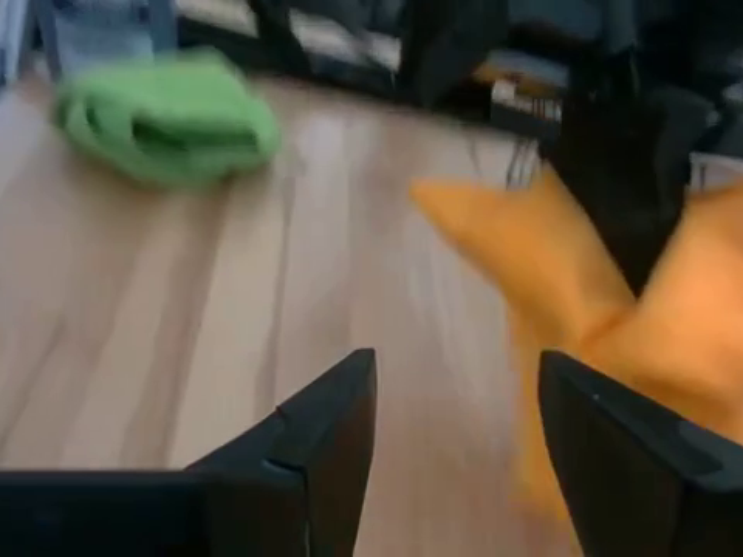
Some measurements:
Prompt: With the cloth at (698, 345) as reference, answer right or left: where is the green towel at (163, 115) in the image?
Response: left

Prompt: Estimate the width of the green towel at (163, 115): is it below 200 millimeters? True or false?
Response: true

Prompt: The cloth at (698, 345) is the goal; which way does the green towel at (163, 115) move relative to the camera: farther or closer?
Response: closer

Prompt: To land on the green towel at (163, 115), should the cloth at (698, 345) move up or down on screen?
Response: up

